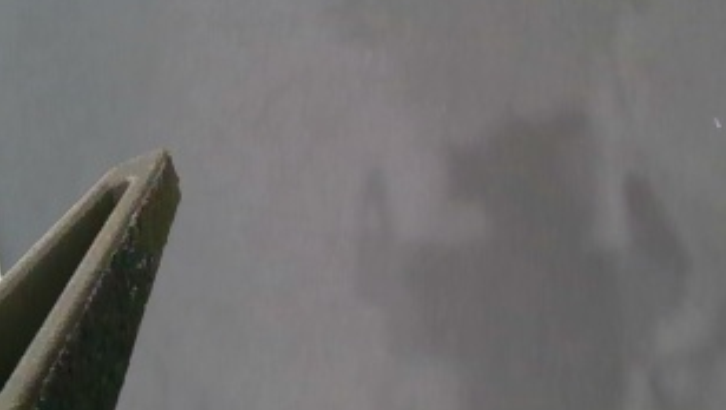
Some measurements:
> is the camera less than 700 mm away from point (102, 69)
yes
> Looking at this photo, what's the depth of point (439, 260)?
324 mm
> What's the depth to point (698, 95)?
293 mm
